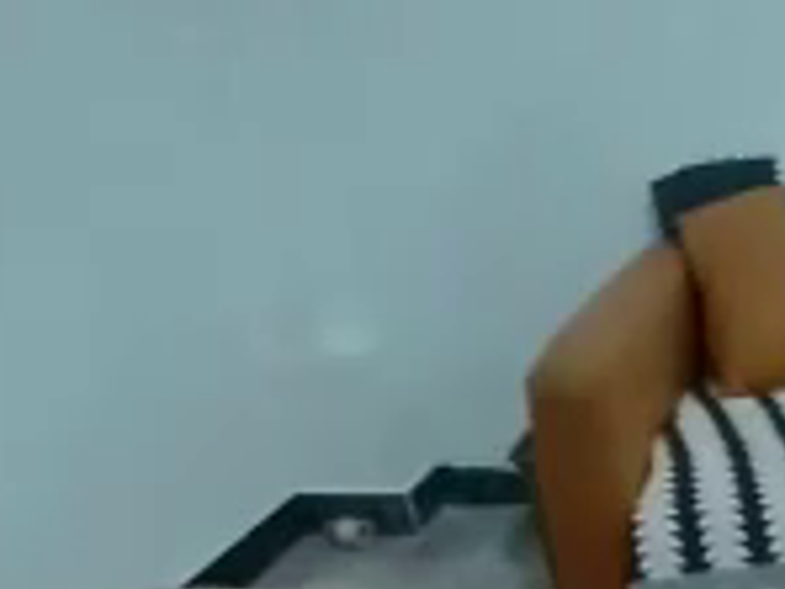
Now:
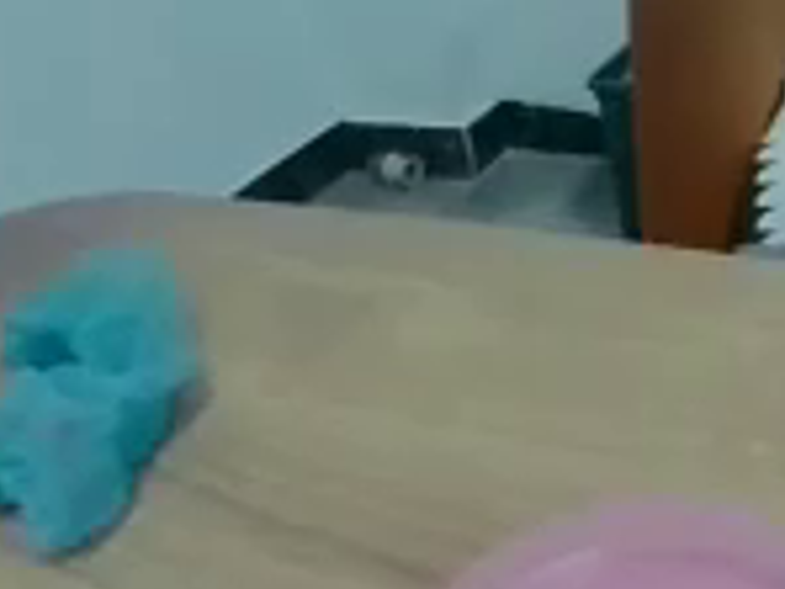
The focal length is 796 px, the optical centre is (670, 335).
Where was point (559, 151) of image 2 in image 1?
[490, 504]
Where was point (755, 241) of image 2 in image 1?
[640, 580]
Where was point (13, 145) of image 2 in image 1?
[36, 529]
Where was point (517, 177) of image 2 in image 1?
[457, 530]
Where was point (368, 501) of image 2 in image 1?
out of view
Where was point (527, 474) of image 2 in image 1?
out of view
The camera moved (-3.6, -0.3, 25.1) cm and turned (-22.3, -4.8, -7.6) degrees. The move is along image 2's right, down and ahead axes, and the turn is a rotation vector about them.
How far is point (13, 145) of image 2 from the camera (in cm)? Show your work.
Match in image 1: (36, 529)
Lens distortion: too large to triangulate
Estimated depth ≈ 81.3 cm
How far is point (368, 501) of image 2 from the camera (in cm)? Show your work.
Match in image 1: out of view, so can't triangulate
Estimated depth ≈ 21.4 cm
